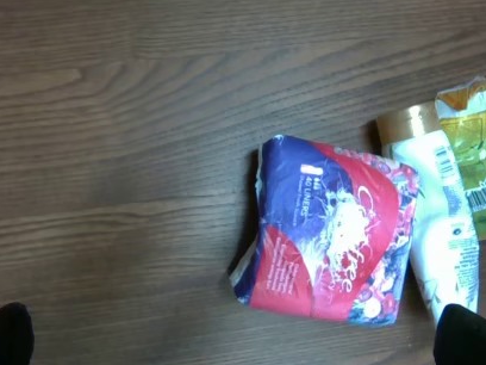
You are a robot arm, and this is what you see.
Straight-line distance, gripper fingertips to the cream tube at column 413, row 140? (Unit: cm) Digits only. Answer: 28.1
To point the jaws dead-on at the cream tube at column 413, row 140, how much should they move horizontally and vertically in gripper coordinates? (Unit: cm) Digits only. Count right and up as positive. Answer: (15.4, -3.1)
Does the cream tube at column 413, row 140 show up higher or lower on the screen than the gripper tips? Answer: higher
